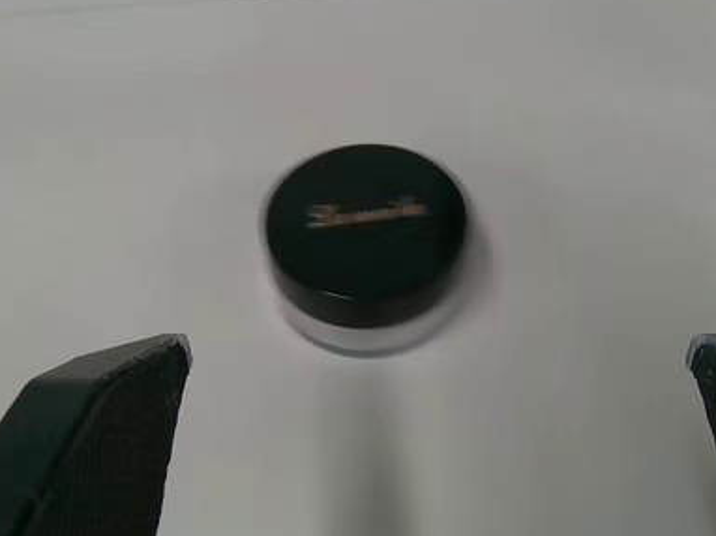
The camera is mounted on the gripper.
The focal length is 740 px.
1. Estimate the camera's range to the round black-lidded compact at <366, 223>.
186mm.
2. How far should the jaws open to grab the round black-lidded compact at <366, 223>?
49mm.
